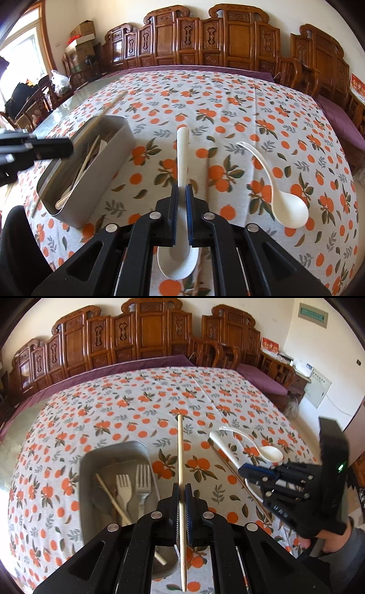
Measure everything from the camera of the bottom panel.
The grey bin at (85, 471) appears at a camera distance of 19.6 centimeters.
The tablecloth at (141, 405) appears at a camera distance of 37.1 centimeters.
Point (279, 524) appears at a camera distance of 20.1 centimeters.
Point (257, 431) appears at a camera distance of 35.2 centimeters.
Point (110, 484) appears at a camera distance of 22.6 centimeters.
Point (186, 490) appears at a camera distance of 10.9 centimeters.
